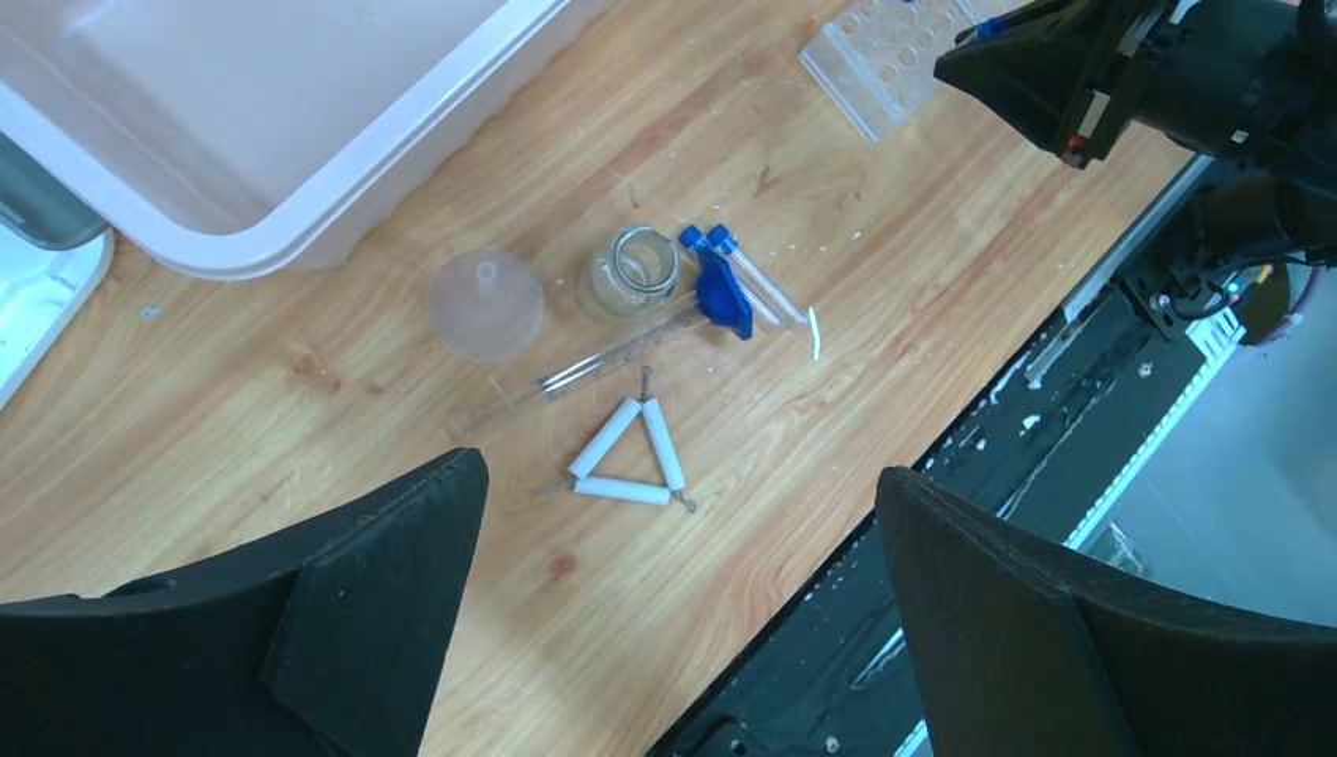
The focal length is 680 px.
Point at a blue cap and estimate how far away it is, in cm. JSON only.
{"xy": [721, 300], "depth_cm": 37.4}
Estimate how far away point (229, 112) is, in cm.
34.6
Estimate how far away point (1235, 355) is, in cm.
52.8
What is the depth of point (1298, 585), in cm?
53.7
